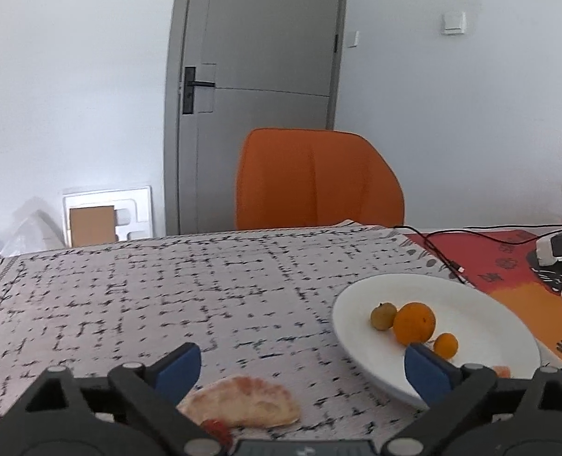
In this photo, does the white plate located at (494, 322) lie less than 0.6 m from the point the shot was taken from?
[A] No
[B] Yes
[B]
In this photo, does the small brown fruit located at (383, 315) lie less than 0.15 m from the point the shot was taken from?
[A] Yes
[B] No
[B]
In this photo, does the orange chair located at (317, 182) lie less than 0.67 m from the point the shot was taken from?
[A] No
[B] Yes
[A]
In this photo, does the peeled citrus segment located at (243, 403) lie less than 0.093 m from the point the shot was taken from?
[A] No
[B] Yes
[A]
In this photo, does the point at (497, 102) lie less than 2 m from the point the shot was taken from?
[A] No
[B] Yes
[B]
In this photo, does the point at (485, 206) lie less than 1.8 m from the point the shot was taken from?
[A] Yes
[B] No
[A]
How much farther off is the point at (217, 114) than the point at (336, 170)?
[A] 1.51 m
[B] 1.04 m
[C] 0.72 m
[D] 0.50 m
[C]
